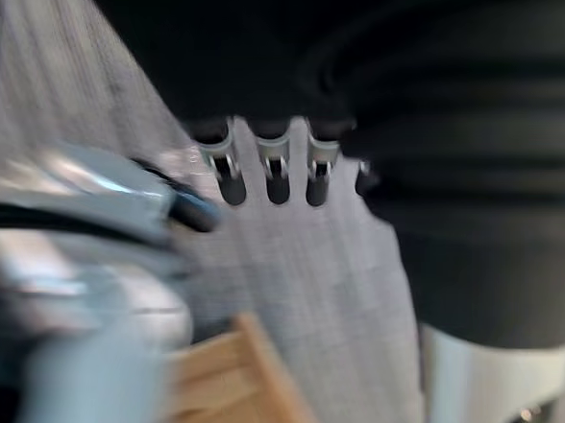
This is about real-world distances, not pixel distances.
The point at 537,221 and the point at 317,328 sit about 75.9 cm from each other.
Relative to the camera, the point at 1,83 sits at a depth of 61.7 cm.
Looking through the camera, the point at 517,399 is about 9.7 cm away.
The vector from the point at 552,323 to the point at 357,142 has a length of 8.4 cm.
Seen from the camera, the point at 552,323 lies at a depth of 8.7 cm.
